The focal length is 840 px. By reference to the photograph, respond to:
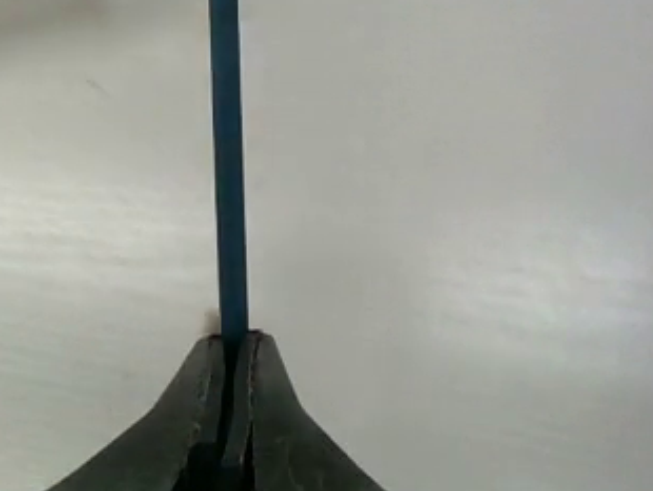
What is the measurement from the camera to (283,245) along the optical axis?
0.272 metres

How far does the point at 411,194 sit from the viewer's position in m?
0.269

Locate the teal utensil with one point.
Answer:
[226,114]

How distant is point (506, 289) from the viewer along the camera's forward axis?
266 mm

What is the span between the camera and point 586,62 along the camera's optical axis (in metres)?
0.265

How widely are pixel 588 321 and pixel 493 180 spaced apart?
0.053m

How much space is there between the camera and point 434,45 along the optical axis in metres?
0.269

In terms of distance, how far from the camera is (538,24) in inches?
10.50

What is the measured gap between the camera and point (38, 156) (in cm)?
28.0

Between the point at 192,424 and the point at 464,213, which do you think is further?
the point at 464,213

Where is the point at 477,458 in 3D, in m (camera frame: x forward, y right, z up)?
(0.266, 0.047, -0.067)

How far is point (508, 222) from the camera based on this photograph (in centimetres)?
26.6

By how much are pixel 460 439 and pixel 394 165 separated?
0.089 m

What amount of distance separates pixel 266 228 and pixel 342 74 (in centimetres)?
5.6

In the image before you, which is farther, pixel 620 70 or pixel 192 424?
pixel 620 70

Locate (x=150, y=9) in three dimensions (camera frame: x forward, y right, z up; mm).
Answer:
(277, -59, 79)

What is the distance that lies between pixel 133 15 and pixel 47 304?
4.03 inches
